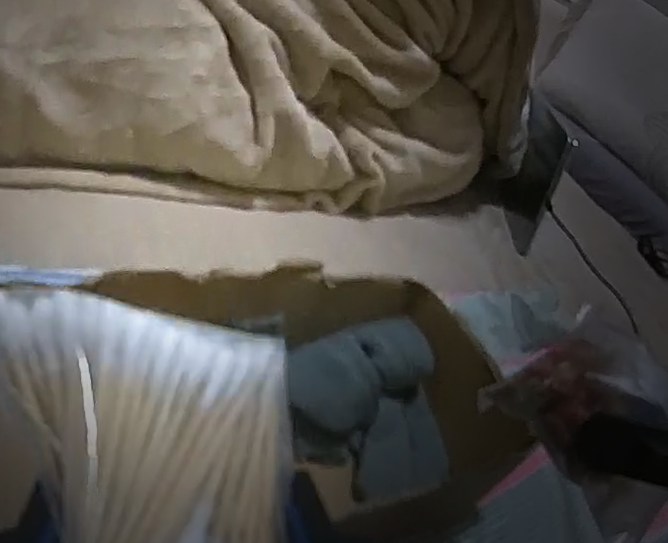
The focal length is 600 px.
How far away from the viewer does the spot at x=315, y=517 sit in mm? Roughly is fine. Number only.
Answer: 100
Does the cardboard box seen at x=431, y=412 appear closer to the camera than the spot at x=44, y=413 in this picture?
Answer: No.
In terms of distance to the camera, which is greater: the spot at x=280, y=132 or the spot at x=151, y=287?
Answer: spot at x=280, y=132
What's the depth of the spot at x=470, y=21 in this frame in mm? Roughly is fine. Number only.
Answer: 598
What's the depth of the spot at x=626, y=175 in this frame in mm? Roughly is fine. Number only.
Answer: 1223
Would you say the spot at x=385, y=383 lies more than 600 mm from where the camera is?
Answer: No.
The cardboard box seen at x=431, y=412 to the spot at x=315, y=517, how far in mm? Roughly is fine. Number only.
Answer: 249
